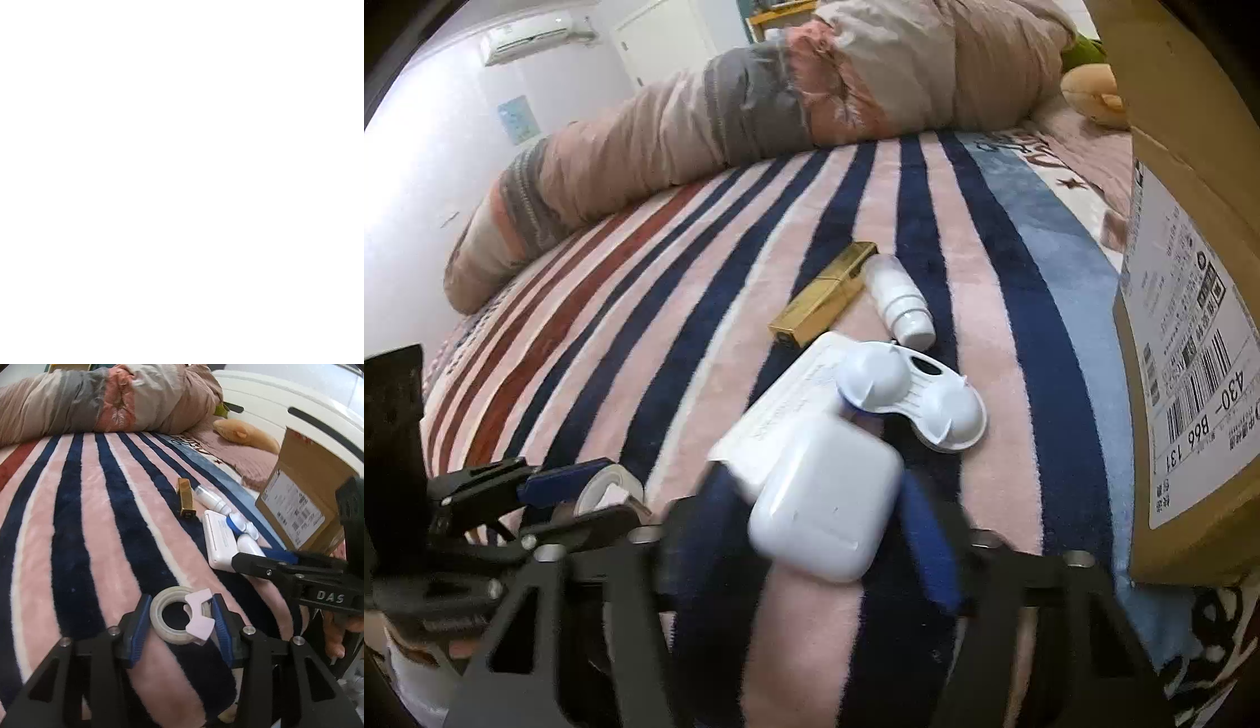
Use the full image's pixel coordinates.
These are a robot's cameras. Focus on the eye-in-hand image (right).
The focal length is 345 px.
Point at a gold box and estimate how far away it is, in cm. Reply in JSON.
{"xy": [829, 292], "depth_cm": 18.4}
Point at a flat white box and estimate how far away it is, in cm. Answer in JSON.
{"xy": [778, 404], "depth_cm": 13.9}
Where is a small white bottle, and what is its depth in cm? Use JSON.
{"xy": [903, 302], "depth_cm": 15.6}
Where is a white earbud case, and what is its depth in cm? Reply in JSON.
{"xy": [824, 499], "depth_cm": 10.1}
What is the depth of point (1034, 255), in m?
0.18
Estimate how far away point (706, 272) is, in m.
0.26
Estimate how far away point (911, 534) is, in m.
0.10
